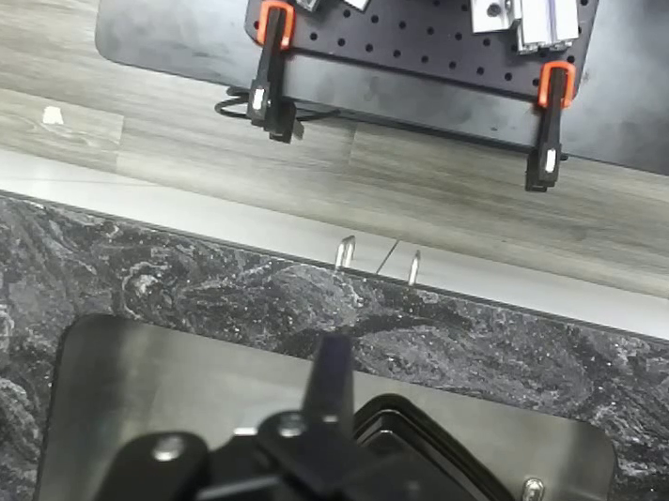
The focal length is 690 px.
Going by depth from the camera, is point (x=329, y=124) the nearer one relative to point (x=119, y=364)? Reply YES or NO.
NO

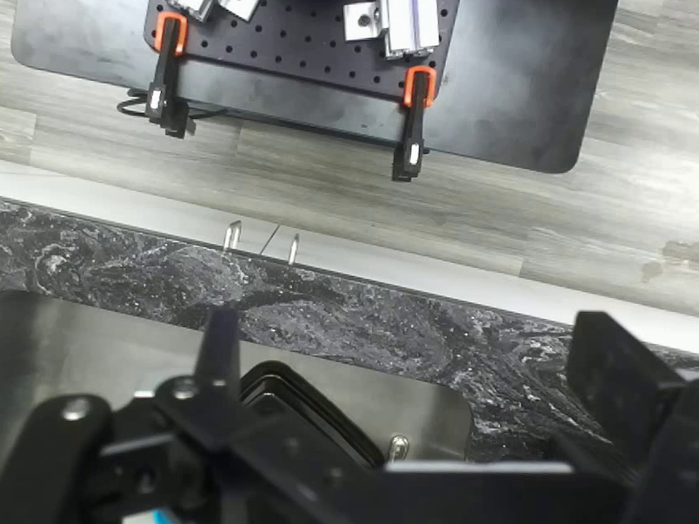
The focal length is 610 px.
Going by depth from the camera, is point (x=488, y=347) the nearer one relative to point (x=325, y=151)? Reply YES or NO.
YES

